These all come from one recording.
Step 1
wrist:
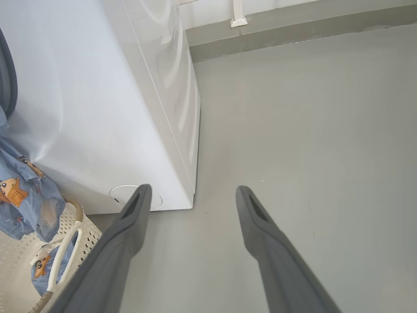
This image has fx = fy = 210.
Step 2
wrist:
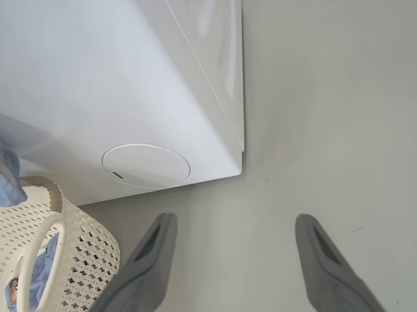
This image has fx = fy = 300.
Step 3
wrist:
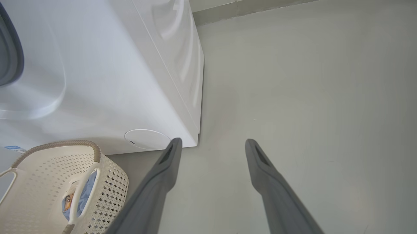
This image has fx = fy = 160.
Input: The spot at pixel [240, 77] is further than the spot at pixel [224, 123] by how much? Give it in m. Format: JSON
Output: {"estimate_m": 0.093}
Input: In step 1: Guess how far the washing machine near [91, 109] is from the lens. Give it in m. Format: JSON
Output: {"estimate_m": 0.254}
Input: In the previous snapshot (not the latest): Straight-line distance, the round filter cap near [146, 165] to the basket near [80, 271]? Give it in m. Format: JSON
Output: {"estimate_m": 0.138}
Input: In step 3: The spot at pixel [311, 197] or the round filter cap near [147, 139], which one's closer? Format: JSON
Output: {"estimate": "spot at pixel [311, 197]"}
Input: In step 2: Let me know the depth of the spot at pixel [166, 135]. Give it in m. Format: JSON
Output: {"estimate_m": 0.320}
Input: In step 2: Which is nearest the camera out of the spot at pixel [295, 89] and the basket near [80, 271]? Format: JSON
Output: {"estimate": "basket near [80, 271]"}
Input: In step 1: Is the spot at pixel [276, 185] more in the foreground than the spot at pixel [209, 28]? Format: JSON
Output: {"estimate": true}
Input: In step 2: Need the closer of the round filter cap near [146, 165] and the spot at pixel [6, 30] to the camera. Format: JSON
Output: {"estimate": "spot at pixel [6, 30]"}
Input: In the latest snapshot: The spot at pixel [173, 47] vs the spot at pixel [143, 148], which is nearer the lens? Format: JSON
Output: {"estimate": "spot at pixel [173, 47]"}
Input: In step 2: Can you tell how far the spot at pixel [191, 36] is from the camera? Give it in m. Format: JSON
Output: {"estimate_m": 0.294}
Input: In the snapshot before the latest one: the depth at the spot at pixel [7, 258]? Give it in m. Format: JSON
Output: {"estimate_m": 0.505}
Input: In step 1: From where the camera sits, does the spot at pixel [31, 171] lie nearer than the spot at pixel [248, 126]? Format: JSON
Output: {"estimate": true}
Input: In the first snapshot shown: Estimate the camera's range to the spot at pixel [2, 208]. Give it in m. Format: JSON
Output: {"estimate_m": 0.324}
